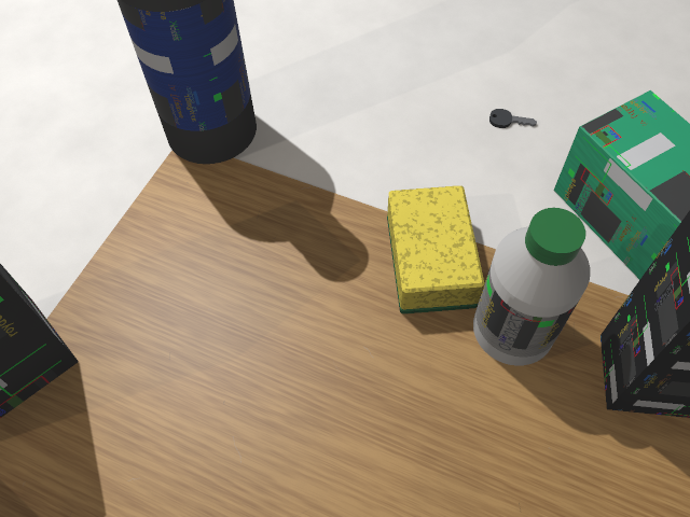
Tell which is farther away: the sponge located at (433,250) or the key located at (507,119). Answer in JSON.
Answer: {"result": "key"}
Estimate the camera's range to the bottle located at (533,288). Give it in meters. Answer in JSON.
Answer: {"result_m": 0.384}
What's the camera depth reading for point (588,327) in meters? Answer in JSON.
Answer: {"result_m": 0.474}
In this picture, how far from the camera is point (271,437) in meters? Answer in JSON.
Answer: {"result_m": 0.437}
For this image, determine the depth of point (96,227). Give it in meters. Answer in JSON.
Answer: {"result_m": 0.529}
Determine whether point (639,198) is located at a distance greater than 1 meter from the camera. Answer in JSON.
Answer: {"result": false}
Point (428,240) — depth in meters? Answer in JSON.
Answer: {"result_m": 0.473}
